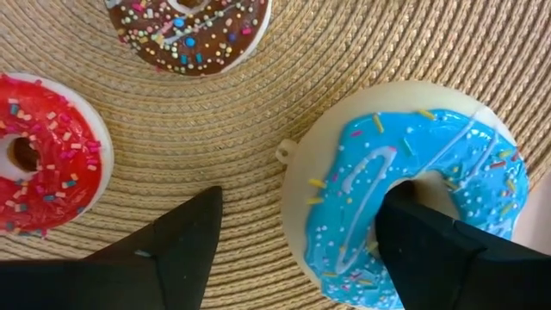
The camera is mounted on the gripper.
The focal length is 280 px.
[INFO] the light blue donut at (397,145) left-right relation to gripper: right
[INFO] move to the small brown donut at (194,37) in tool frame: left by 0.03 m, then up by 0.06 m, then back by 0.01 m
